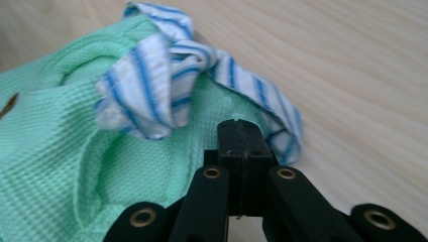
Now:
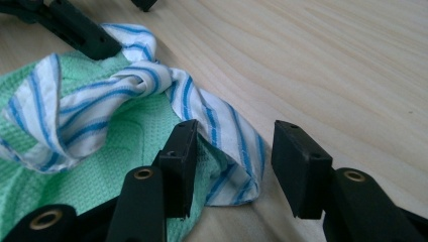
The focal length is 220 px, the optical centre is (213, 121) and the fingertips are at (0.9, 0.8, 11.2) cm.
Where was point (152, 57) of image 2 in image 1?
[193, 37]
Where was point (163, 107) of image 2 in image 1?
[204, 84]
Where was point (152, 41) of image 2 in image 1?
[190, 21]
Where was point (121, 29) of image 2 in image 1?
[151, 7]
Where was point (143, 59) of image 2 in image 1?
[187, 38]
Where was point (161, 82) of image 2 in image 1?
[211, 61]
